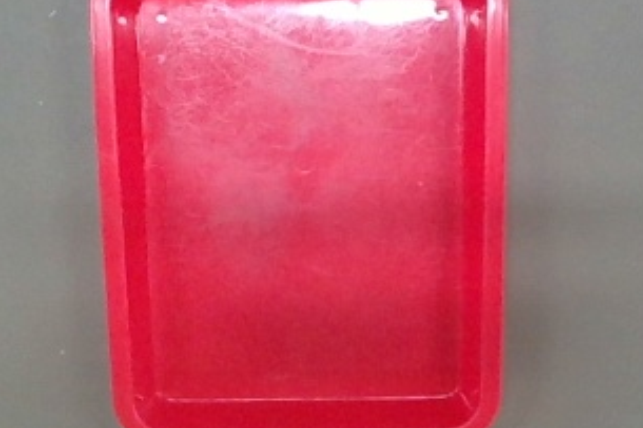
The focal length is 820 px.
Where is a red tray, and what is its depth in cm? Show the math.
Position in the image: (304, 104)
Edge pixels: (102, 201), (503, 196)
Apparent size = √((503 - 102)² + (201 - 196)²) = 401 px
Real size ≈ 26.1 cm
Depth = focal length · real size / apparent size = 820 · 26.1 / 401 = 53.4 cm
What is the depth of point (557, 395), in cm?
58.3
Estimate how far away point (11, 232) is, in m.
0.565
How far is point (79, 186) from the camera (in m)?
0.560
